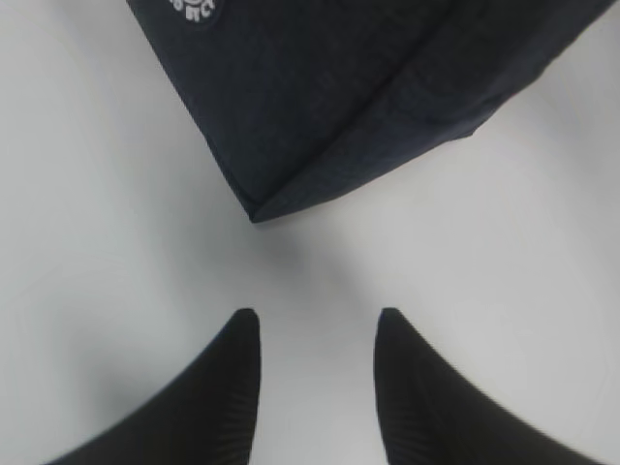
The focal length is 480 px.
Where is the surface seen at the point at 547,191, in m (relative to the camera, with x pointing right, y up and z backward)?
(0.112, 0.012, -0.226)

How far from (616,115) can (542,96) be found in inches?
1.62

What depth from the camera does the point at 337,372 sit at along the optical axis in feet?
0.63

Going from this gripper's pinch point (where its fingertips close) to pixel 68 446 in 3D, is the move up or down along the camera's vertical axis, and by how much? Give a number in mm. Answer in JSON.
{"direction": "down", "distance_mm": 49}

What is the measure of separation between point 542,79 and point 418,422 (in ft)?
0.69

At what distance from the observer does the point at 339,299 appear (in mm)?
197

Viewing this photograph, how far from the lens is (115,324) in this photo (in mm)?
180

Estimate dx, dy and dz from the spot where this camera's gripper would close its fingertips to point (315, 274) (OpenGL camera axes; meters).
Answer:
(0.000, 0.008, -0.077)

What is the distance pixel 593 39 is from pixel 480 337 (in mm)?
167

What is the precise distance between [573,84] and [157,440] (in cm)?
25.1

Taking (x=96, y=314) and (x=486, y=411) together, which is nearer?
(x=486, y=411)

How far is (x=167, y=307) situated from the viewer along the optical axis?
184 millimetres

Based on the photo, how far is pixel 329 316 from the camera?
0.640ft

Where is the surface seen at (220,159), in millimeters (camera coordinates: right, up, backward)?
(-35, 23, -187)

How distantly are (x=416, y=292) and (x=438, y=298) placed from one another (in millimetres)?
10

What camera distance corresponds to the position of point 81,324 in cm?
17.8

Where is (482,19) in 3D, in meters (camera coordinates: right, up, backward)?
(0.031, 0.035, -0.085)

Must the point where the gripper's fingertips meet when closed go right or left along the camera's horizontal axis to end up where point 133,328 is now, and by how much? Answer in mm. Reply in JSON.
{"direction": "left", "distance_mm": 69}

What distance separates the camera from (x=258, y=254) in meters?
0.20

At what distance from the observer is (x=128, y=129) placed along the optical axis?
19.5cm

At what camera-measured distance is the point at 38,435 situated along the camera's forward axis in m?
0.17

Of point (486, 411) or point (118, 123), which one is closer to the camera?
point (486, 411)

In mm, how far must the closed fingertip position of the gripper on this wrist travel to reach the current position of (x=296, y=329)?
73

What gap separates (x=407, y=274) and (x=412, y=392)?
122 millimetres

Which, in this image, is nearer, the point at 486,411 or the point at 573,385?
the point at 486,411

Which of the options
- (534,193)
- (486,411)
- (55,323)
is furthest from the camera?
(534,193)

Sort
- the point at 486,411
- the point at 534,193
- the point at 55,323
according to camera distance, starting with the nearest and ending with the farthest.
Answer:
the point at 486,411 → the point at 55,323 → the point at 534,193
